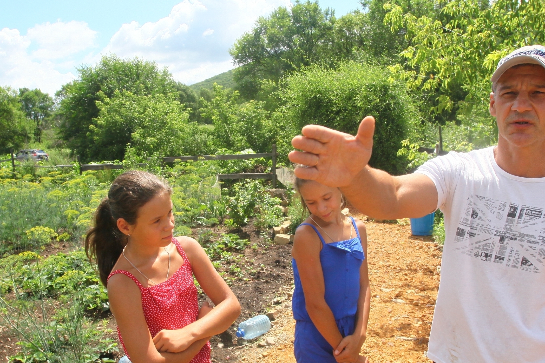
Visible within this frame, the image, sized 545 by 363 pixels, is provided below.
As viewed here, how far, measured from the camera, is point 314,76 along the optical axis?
14868 mm

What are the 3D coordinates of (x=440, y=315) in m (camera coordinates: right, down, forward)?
(0.61, 0.49, 1.67)

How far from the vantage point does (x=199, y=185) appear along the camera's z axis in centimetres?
892

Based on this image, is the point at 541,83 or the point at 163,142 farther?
the point at 163,142

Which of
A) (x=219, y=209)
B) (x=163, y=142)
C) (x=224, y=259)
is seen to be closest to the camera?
(x=224, y=259)

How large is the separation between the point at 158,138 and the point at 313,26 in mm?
24997

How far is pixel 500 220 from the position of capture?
1.51 meters

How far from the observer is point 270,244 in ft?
23.8

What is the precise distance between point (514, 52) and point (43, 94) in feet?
285

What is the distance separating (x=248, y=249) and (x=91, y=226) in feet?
7.49

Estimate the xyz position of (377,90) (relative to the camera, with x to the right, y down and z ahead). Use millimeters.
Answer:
(3165, -2771, 14193)

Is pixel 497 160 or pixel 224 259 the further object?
pixel 224 259

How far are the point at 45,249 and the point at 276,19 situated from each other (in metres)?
34.5

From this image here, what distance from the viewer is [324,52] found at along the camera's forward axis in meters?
35.5

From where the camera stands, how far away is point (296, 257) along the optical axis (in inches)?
82.0

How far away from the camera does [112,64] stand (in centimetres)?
3321

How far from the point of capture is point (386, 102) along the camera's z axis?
1417 cm

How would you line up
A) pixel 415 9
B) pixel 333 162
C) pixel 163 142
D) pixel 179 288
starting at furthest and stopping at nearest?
1. pixel 415 9
2. pixel 163 142
3. pixel 179 288
4. pixel 333 162

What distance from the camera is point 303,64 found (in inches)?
1223

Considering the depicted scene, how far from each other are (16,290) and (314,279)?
2977mm

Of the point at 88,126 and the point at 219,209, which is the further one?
the point at 88,126

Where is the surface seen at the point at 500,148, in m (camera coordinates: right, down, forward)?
(0.78, -0.11, 1.62)

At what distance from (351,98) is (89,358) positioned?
40.6 ft
